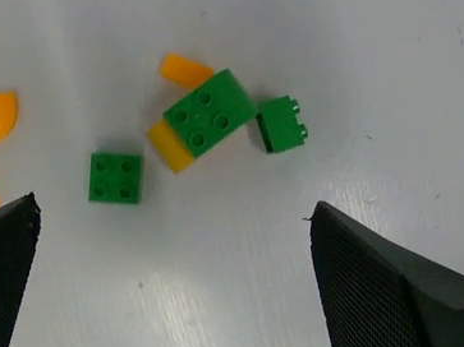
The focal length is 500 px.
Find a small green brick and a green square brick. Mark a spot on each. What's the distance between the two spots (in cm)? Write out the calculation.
Small green brick: pixel (281, 124), depth ≈ 29.7 cm
Green square brick: pixel (115, 177), depth ≈ 31.0 cm
Difference in the image plane ≈ 10.6 cm
Depth difference = 31.0 − 29.7 = 1.3 cm
Total distance = √(difference in the image plane² + depth difference²) = √(10.6² + 1.3²) = 10.7 cm
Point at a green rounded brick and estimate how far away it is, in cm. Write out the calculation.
Pixel: (208, 112)
Opposite edges: (178, 137), (243, 89)
Span in pixels = √((243 − 178)² + (137 − 89)²) = 81 px
Physical span ≈ 4.5 cm
Depth = focal length × physical span / span in pixels = 500 × 4.5 / 81 = 27.8 cm
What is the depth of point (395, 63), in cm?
32.6
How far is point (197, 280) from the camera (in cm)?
32.7
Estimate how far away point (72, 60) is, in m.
0.331
